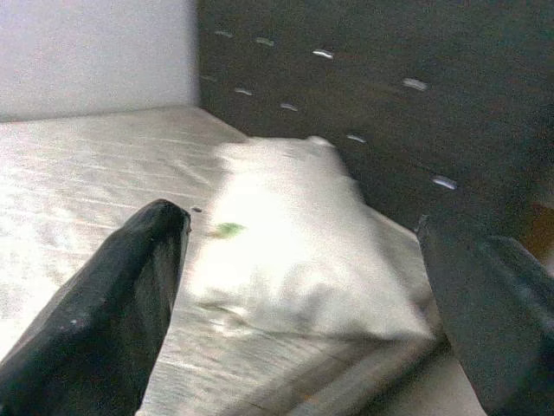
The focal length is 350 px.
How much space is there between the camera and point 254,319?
1.788ft

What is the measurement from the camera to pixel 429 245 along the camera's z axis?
10.0 cm

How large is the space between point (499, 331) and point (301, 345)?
1.684ft

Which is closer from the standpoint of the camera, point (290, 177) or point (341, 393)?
point (341, 393)

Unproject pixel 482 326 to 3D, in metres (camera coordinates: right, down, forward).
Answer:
(0.045, 0.026, 0.076)

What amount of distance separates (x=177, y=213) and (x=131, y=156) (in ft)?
3.515

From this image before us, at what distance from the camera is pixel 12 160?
1015 mm

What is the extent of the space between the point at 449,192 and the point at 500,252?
782 mm

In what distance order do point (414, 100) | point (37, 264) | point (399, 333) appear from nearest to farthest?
point (399, 333), point (37, 264), point (414, 100)

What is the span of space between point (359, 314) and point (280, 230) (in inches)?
7.19

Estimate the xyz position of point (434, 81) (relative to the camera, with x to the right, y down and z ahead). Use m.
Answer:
(0.337, -0.265, 0.746)

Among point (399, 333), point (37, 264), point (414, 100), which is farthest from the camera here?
point (414, 100)

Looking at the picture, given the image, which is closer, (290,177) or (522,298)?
(522,298)

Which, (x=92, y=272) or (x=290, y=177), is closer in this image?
(x=92, y=272)

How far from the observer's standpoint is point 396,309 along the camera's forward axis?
52.2 cm

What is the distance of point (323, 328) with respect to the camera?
550 millimetres

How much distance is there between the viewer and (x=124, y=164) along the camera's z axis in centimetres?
102.1

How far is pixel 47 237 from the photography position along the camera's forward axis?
735mm

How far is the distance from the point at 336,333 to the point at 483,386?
0.502m

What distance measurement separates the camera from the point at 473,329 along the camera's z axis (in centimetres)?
7.9

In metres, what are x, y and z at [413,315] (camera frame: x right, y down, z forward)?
(0.204, 0.166, 0.523)

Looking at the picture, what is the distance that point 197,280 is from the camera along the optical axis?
559mm

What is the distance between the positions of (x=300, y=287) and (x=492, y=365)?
47.3 centimetres
